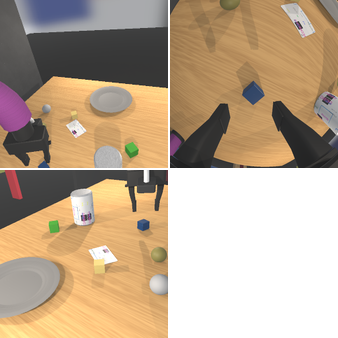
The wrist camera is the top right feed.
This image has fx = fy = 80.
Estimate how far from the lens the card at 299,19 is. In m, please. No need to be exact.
0.11 meters.
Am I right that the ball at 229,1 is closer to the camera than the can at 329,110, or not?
Yep.
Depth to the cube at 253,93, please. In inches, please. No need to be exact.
5 inches.
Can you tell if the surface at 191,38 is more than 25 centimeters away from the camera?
Nope.
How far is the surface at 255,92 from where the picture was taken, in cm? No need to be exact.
12 centimeters.
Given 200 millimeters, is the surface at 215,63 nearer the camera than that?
Yep.
